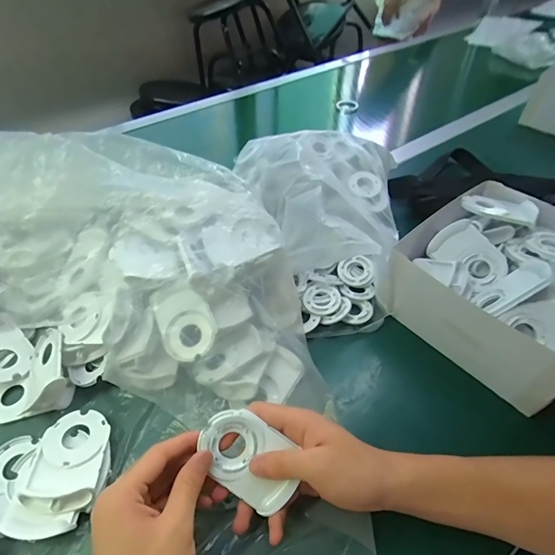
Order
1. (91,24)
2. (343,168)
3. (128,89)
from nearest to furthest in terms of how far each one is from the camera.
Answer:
(343,168) → (91,24) → (128,89)

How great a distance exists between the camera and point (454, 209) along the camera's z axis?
1.527ft

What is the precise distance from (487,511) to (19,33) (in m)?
2.417

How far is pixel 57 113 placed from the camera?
6.788 ft

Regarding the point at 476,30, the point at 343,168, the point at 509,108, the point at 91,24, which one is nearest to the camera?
the point at 343,168

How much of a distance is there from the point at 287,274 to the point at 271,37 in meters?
1.767

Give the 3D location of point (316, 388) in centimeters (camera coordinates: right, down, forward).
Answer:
(4.0, 11.5, 37.5)

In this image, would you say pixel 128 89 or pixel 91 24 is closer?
pixel 91 24

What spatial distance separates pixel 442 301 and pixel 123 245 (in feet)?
1.119

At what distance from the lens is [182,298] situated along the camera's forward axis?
382 mm

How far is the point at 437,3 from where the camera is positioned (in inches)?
67.00

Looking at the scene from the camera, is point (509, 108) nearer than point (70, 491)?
No

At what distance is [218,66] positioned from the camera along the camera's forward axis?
165.9cm

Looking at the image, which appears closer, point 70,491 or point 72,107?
point 70,491

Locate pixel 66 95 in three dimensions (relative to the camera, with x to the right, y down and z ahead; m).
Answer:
(-1.155, -0.995, 2.015)

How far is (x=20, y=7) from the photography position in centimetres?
167.7

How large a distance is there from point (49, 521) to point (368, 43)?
7.326ft

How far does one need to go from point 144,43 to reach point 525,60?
1628 mm

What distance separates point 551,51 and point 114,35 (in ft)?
5.901

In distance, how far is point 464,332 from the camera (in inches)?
14.57

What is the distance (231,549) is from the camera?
28.4cm

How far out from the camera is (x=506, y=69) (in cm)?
105.9

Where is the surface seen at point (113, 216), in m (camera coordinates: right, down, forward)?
(-0.184, -0.068, 0.408)
